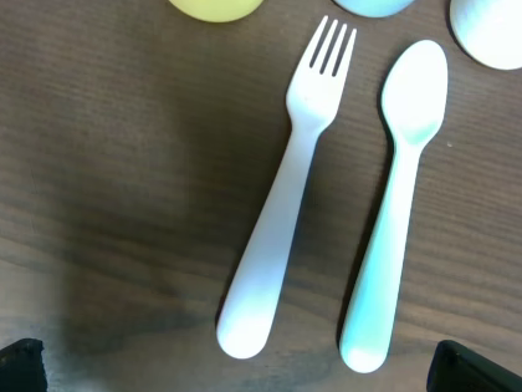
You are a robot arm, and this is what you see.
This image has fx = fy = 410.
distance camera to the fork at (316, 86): 19.2 cm
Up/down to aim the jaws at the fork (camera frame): up
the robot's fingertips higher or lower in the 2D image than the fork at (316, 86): lower
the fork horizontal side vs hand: right
